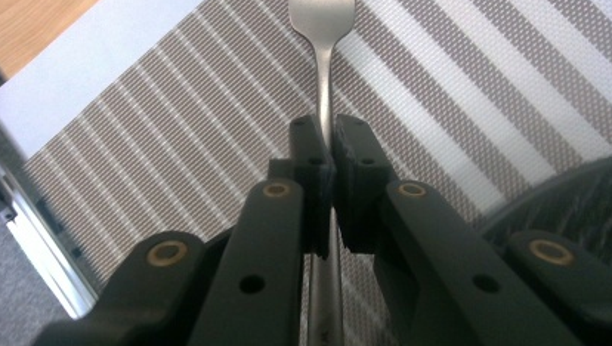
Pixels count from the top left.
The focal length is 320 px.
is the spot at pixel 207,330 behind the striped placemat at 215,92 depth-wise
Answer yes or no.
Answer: no
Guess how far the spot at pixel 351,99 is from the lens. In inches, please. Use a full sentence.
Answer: From the viewpoint of this photo, the spot at pixel 351,99 is 5.4 in away.
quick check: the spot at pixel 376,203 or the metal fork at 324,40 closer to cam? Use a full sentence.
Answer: Measured from the camera, the closer of the spot at pixel 376,203 and the metal fork at 324,40 is the spot at pixel 376,203.
